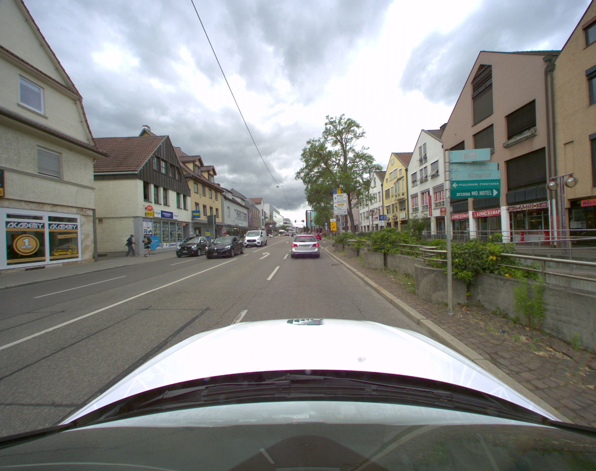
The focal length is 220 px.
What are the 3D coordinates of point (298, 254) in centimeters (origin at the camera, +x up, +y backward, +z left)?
(-116, -1319, 21)

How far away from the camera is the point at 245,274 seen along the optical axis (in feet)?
27.8

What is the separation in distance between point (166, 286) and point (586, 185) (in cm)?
2072

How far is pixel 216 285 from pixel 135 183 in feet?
56.2

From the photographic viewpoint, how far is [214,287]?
20.9 feet

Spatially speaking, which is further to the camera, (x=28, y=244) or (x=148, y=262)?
(x=148, y=262)

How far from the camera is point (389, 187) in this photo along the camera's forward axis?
150 ft

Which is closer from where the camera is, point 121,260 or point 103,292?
point 103,292

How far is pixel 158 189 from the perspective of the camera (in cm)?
2134

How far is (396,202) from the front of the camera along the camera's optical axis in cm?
4265

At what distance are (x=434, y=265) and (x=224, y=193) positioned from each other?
40.6 meters

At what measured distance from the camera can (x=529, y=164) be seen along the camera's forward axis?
17.2 metres

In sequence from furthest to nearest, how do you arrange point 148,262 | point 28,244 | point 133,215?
point 133,215 → point 148,262 → point 28,244

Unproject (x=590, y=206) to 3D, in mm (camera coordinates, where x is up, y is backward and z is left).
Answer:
(1697, -13889, -17981)

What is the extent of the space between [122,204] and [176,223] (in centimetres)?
679

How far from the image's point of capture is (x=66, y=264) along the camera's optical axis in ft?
41.4

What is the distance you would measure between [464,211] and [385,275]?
66.8ft

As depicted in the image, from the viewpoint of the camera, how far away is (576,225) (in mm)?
14771

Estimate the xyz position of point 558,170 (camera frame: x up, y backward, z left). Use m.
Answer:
(3.78, -13.49, -15.49)

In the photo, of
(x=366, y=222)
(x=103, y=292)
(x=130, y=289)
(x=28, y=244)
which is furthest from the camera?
(x=366, y=222)

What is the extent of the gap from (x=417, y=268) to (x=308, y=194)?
23.5 metres

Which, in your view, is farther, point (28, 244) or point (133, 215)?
point (133, 215)

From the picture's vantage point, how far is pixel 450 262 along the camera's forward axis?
4.37 meters
